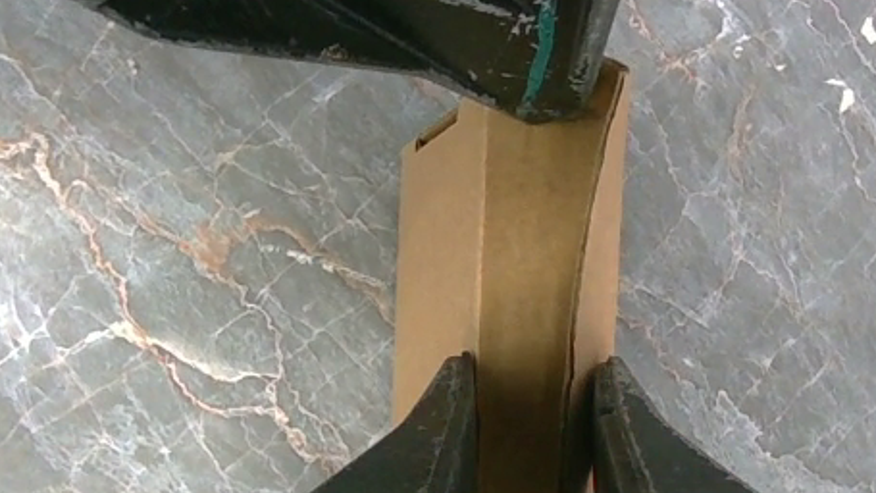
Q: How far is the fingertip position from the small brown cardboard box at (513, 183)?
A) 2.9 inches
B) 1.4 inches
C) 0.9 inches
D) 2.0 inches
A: B)
